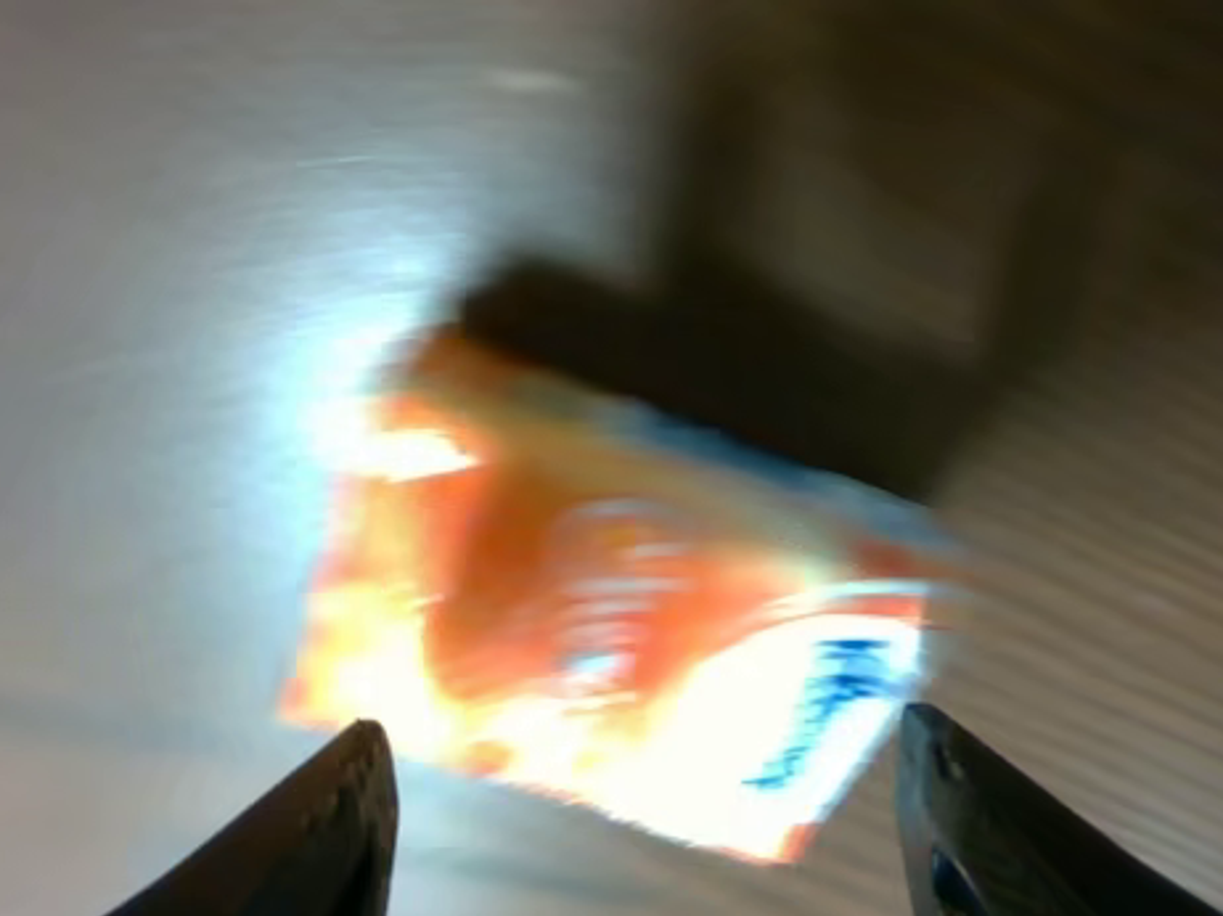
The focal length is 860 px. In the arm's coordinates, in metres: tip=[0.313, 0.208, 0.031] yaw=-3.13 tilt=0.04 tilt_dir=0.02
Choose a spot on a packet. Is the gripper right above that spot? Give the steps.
Packet: at (615, 607)
Where the gripper would land: (630, 717)
Offset right in the image ≈ -0.002 m
Offset up in the image ≈ 0.014 m
Image right, in the arm's axes = (cos(yaw), sin(yaw)) = (cos(-3.13), sin(-3.13)) = (-1.000, -0.012)
Image up, in the arm's axes = (-sin(yaw), cos(yaw)) = (0.012, -1.000)
Move = offset right × image right + offset up × image up = -0.002 × (-1.000, -0.012) + 0.014 × (0.012, -1.000) = (0.002, -0.014) m
Target = tip + move = (0.313, 0.208) + (0.002, -0.014) = (0.315, 0.194) m
Length of the move = √(0.002² + (-0.014)²) = 0.014 m
Lined up (within 0.02 m)? 0.014 < 0.02, so yes
